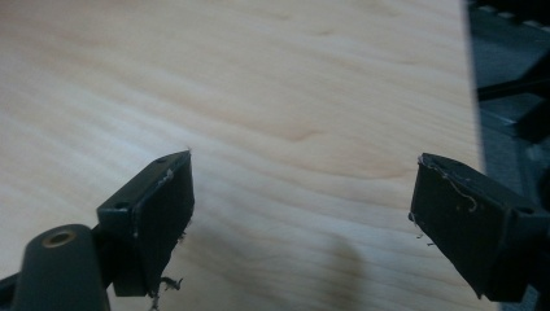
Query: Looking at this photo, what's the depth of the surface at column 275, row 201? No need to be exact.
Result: 5 in
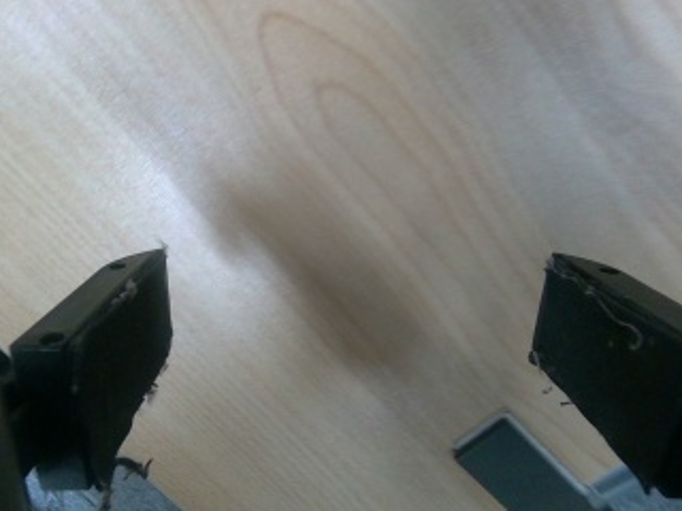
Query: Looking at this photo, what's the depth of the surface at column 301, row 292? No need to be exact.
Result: 5 in
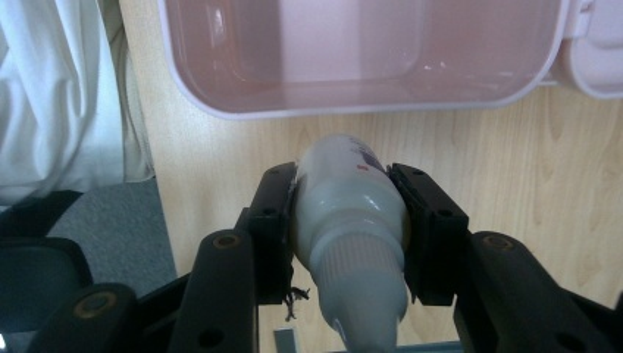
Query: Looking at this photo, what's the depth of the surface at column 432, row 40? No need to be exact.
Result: 9 in
